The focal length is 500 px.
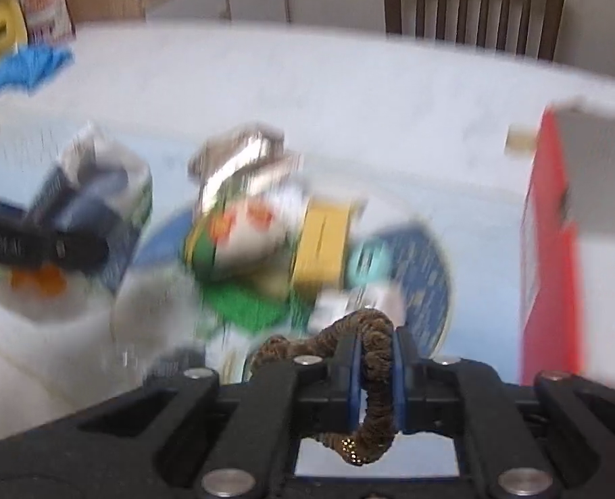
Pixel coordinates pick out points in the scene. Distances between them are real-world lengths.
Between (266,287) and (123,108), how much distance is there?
38.7cm

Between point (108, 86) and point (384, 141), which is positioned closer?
point (384, 141)

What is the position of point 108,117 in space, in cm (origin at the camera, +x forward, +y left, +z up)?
(58.5, 25.4, 16.0)

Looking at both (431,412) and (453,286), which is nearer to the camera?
(431,412)

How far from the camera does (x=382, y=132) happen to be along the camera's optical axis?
0.489 m

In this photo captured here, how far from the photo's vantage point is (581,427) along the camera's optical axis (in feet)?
0.215

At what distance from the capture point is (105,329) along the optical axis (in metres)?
0.347

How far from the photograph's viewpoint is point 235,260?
0.324 m

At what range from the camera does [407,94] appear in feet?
1.778

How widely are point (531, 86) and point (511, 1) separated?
2.350ft

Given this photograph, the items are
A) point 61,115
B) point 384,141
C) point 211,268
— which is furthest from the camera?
point 61,115

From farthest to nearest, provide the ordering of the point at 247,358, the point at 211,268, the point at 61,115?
the point at 61,115 > the point at 211,268 > the point at 247,358

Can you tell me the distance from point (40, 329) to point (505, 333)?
341 mm

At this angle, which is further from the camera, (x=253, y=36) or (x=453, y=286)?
(x=253, y=36)

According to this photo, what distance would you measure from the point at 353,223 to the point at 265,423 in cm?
33.0

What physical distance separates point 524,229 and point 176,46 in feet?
2.025

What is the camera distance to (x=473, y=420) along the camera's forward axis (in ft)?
0.241

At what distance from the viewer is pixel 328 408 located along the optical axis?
91 millimetres

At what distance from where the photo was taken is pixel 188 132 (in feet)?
1.736

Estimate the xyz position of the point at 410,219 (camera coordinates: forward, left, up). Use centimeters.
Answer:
(39.5, -8.2, 2.3)

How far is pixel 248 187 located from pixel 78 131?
307mm

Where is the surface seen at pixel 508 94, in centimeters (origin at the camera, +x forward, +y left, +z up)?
(52.5, -22.7, 17.8)

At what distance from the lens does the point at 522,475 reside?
56 mm
